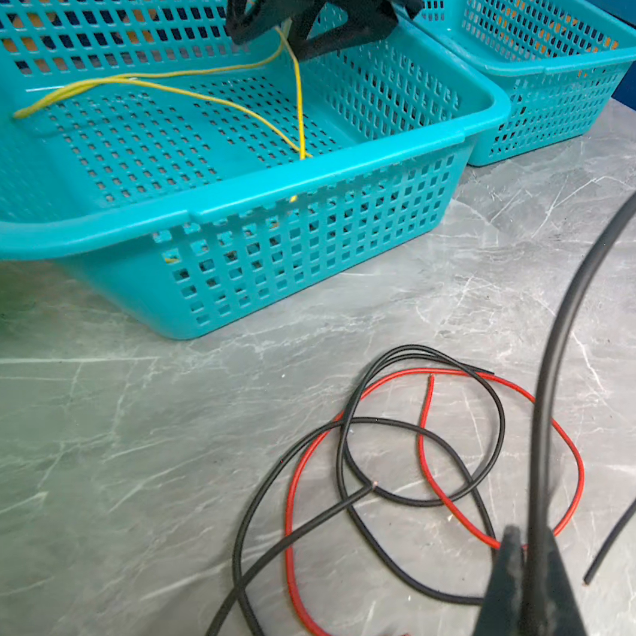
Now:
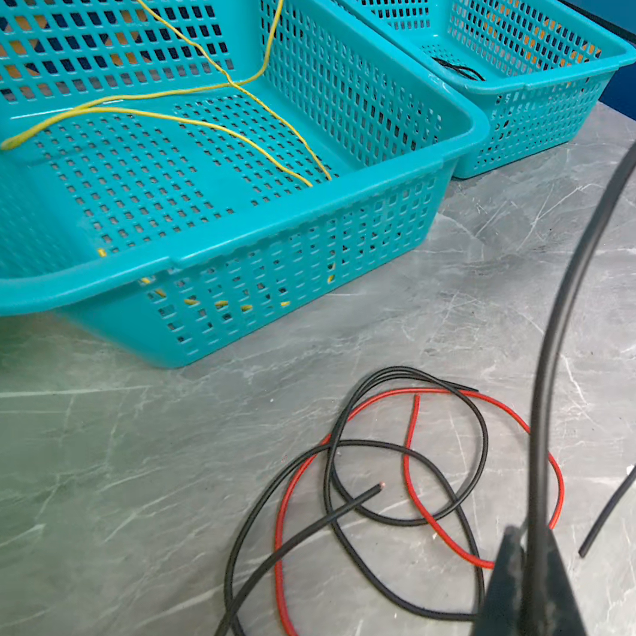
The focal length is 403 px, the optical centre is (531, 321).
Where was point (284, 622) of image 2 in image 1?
[294, 601]
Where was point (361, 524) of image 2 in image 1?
[374, 503]
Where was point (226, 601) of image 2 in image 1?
[233, 577]
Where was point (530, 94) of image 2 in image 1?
[549, 79]
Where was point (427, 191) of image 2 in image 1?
[445, 169]
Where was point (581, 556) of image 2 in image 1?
[603, 545]
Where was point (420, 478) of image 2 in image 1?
[435, 459]
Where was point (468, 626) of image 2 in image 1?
[478, 617]
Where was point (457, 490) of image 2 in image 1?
[473, 472]
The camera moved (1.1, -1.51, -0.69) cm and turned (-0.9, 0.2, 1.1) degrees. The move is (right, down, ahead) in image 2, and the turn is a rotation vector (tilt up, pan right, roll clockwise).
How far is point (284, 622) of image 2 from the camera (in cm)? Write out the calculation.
In image 1: (294, 601)
Lens distortion: small, but non-square pixels can throw off triangulation
Depth by eye ≈ 17.9 cm
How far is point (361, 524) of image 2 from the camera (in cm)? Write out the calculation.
In image 1: (374, 503)
Lens distortion: small, but non-square pixels can throw off triangulation
Depth by eye ≈ 21.0 cm
